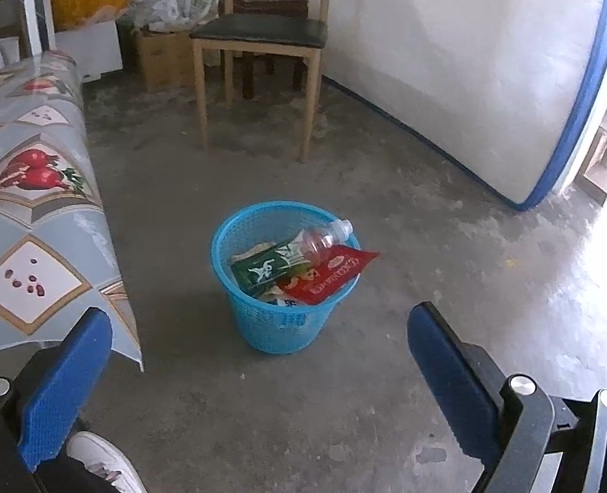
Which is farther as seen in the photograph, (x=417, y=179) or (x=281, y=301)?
(x=417, y=179)

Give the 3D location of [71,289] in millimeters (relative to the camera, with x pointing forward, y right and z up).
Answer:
(193, -141, -30)

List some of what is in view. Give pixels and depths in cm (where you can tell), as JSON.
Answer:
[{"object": "blue plastic basket", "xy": [282, 321], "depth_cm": 55.6}, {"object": "green packet", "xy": [270, 265], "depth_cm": 58.9}, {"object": "wooden chair", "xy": [264, 30], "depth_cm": 96.0}, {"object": "clear plastic bottle", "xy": [323, 238]}, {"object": "red packet", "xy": [329, 277], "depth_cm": 57.7}]

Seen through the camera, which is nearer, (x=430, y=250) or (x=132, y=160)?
(x=430, y=250)

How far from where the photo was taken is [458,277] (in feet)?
2.941

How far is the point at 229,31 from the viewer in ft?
3.049

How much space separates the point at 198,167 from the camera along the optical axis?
110.5 cm

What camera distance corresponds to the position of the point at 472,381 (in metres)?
0.078

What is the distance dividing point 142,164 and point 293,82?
871mm

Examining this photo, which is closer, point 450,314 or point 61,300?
point 61,300

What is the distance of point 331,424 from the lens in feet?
2.004

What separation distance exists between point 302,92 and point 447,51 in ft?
2.316

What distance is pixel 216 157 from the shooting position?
115.1 centimetres

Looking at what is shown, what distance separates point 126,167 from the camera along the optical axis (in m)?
1.073

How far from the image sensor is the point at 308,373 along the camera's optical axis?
67.8 centimetres

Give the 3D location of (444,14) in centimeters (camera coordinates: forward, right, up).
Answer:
(108.6, 55.1, 82.4)

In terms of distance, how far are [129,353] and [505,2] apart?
53.09 inches

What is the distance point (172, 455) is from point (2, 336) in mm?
489
